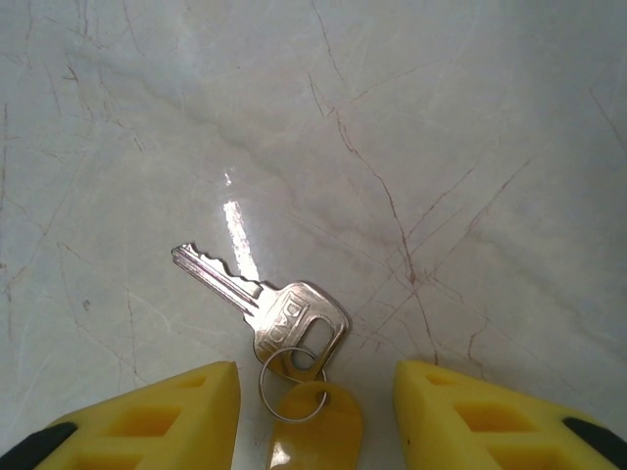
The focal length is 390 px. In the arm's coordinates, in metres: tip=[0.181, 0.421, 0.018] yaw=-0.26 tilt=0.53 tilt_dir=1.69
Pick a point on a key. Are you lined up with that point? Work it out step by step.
Key: pixel (279, 313)
Where the gripper would land: (318, 375)
Offset right in the image ≈ -0.010 m
Offset up in the image ≈ 0.015 m
Image right, in the arm's axes = (cos(yaw), sin(yaw)) = (cos(-0.26), sin(-0.26)) = (0.966, -0.257)
Image up, in the arm's axes = (-sin(yaw), cos(yaw)) = (0.257, 0.966)
Move = offset right × image right + offset up × image up = -0.010 × (0.966, -0.257) + 0.015 × (0.257, 0.966) = (-0.006, 0.017) m
Target = tip + move = (0.181, 0.421) + (-0.006, 0.017) = (0.175, 0.438) m
Length of the move = √((-0.006)² + 0.017²) = 0.018 m
Lined up (within 0.02 m)? 0.018 < 0.02, so yes
